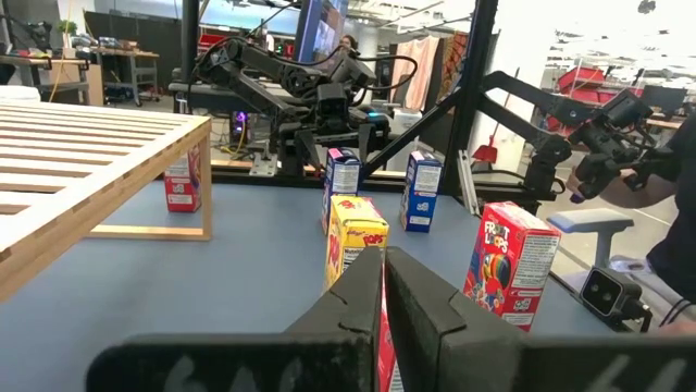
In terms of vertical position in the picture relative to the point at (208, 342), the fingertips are further up.
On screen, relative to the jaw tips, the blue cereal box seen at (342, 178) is higher.
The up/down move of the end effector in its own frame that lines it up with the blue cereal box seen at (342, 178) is 8.6 cm down.
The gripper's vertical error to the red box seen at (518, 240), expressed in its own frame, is 9.8 cm down.
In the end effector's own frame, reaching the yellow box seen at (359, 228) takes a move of 0.3 cm to the left, 7.1 cm down and 18.1 cm forward.
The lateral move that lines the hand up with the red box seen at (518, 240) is 15.2 cm to the right.
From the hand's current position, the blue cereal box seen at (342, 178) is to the left.
